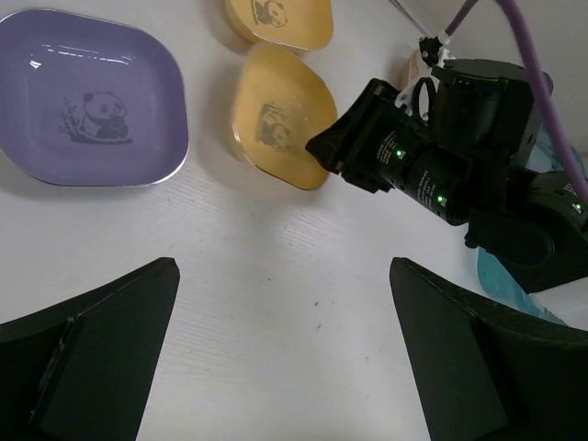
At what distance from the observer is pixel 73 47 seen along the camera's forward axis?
0.306m

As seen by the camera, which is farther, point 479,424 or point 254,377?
point 254,377

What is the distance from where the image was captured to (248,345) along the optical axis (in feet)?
1.202

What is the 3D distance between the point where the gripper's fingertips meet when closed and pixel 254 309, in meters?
0.239

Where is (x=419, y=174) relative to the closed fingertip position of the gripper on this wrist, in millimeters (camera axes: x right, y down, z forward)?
(104, -57, 138)

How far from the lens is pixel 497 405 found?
0.074 m

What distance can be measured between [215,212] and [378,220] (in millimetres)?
231

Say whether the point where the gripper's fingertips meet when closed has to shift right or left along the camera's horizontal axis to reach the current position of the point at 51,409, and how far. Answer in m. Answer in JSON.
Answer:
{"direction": "left", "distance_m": 0.045}

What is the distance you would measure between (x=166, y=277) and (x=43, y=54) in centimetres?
27.6

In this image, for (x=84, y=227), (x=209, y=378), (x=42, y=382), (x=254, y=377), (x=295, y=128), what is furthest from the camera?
(x=295, y=128)

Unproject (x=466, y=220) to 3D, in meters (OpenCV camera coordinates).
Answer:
(0.133, -0.004, 0.281)

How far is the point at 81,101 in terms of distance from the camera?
1.012 feet

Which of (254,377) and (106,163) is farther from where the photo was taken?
(254,377)

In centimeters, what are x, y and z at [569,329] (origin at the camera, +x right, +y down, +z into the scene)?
(5.8, 2.2, 7.6)

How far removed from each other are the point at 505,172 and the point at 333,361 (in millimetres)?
285

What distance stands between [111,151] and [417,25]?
1.743 ft

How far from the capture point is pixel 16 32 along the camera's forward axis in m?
0.277

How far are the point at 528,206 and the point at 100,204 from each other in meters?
0.330

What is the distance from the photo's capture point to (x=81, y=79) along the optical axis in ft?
1.016

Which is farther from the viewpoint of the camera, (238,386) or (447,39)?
(238,386)

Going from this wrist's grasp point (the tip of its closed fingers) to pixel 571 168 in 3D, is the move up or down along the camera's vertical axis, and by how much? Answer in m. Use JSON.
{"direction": "up", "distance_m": 0.053}

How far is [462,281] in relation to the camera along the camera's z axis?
0.577 metres

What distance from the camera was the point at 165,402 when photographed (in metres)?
0.318

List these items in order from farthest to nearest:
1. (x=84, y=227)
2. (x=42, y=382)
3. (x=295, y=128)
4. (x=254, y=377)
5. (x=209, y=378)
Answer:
1. (x=295, y=128)
2. (x=254, y=377)
3. (x=209, y=378)
4. (x=84, y=227)
5. (x=42, y=382)

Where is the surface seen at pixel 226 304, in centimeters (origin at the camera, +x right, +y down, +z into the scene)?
(-7.0, 7.9, 35.9)

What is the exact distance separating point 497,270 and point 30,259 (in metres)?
0.621

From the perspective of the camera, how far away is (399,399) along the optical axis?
473 mm
